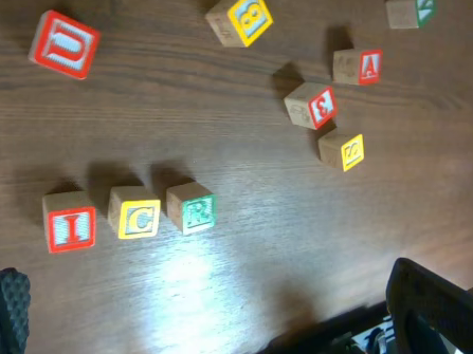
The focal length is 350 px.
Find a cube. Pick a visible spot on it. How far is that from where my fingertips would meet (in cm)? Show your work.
Where the fingertips would meet: pixel (194, 285), depth ≈ 9.5 cm
Cube: pixel (68, 209), depth ≈ 22.6 cm
Ahead = object depth − fingertip depth = 22.6 − 9.5 = 13.1 cm
Right of the fingertips ≈ -8.4 cm
Down from the fingertips ≈ -0.4 cm
Distance = √(ahead² + right² + down²) = √(13.1² + (-8.4)² + (-0.4)²) = 15.6 cm
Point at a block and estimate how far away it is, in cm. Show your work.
Position in the image: (66, 40)
Opposite edges: (55, 69), (74, 20)
Size in the image = √((74 − 55)² + (69 − 20)²) = 53 px
True size ≈ 3.0 cm
Depth = focal length × true size ÷ size in the image = 350 × 3.0 ÷ 53 = 19.8 cm
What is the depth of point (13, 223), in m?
0.240
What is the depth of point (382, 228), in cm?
48.3
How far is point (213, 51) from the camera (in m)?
0.275
